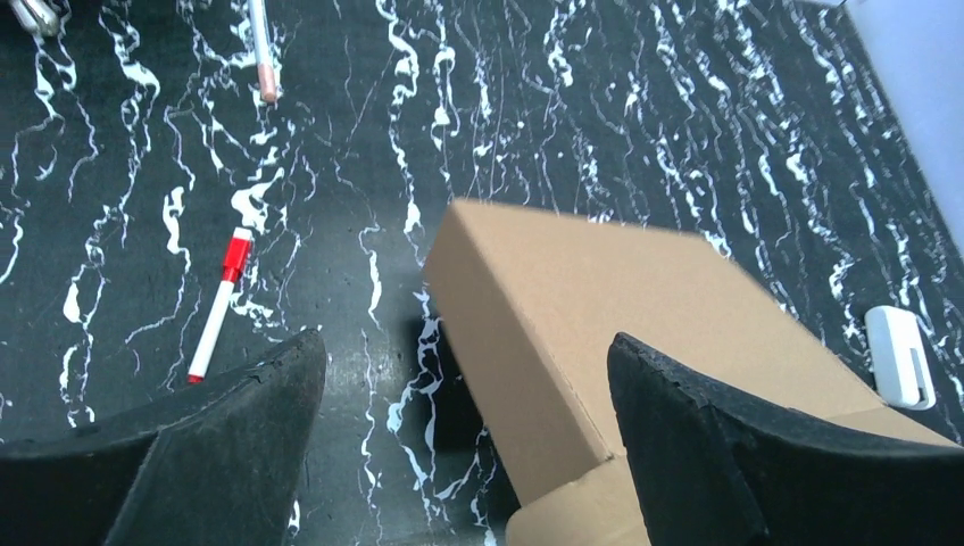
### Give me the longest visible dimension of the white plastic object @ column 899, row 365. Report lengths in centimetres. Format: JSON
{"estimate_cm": 10.5}

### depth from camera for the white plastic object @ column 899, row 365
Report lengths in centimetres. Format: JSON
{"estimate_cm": 49.2}

